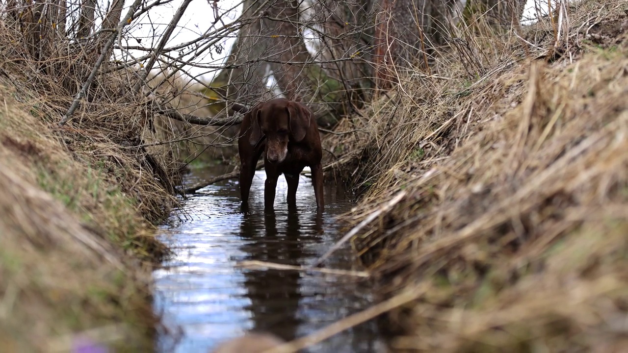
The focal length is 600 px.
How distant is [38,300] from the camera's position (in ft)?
8.10

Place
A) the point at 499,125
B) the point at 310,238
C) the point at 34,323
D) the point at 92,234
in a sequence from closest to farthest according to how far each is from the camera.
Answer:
1. the point at 34,323
2. the point at 92,234
3. the point at 499,125
4. the point at 310,238

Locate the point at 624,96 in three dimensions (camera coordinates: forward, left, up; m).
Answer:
(3.34, -1.73, 0.44)

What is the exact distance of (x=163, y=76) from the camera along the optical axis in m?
7.40

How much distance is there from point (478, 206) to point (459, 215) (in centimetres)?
11

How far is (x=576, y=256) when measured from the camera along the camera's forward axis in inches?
97.0

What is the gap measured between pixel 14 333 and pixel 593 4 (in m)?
6.50

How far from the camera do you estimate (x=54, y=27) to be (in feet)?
22.0

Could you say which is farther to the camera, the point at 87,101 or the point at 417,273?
the point at 87,101

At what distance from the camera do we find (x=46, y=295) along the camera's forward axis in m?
2.52

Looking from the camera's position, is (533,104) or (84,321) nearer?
(84,321)

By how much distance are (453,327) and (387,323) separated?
1.84 ft

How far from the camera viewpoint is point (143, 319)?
2.94 m

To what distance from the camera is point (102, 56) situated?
596cm

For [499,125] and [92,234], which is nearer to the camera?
[92,234]

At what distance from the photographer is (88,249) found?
10.1 feet

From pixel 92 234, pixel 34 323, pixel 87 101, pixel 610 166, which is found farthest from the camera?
pixel 87 101

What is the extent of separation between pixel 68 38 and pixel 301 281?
4677 mm

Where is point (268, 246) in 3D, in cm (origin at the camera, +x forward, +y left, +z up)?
(492, 37, -57)

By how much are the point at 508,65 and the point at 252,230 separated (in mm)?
3093

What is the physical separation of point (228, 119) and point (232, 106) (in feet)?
1.48

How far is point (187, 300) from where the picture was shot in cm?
340

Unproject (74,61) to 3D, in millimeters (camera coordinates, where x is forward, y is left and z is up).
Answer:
(6633, 2640, 1267)
